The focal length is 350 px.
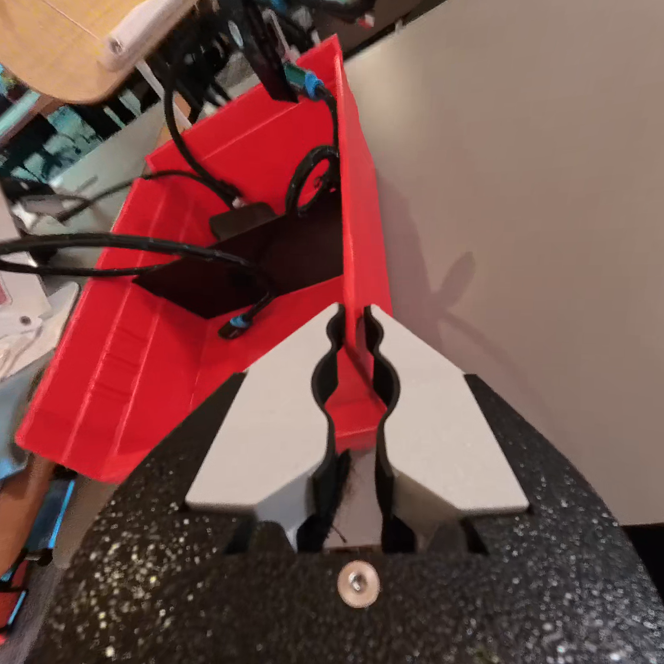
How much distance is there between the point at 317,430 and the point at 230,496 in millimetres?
22

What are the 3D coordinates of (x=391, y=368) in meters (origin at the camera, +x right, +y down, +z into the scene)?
(0.017, 0.011, 0.097)

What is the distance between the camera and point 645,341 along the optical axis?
16.6cm

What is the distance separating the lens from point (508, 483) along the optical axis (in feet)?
0.211

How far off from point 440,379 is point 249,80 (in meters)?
0.755

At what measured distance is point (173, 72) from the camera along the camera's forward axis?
28.1 cm

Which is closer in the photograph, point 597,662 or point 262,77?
point 597,662

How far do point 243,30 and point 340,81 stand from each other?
65 millimetres

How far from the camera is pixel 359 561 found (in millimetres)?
51

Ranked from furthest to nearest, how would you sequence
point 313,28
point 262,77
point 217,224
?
point 313,28 → point 217,224 → point 262,77

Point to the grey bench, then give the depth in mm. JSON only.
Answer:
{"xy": [569, 241], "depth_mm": 212}

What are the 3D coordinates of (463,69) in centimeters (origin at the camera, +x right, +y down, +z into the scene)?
(13.7, -26.6, 35.6)

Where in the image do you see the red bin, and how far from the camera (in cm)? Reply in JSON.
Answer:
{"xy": [137, 380], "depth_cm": 26.2}

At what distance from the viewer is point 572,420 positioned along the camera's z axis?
0.544 feet

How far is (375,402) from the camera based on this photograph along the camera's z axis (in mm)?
170

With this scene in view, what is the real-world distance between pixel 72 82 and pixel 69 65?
13 mm

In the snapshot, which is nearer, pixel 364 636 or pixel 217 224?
pixel 364 636

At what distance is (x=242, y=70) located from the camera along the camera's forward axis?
0.655m

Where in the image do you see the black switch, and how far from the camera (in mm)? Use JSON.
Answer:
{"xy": [263, 250], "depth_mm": 262}

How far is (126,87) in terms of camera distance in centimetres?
182.7

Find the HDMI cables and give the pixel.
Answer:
(119, 246)
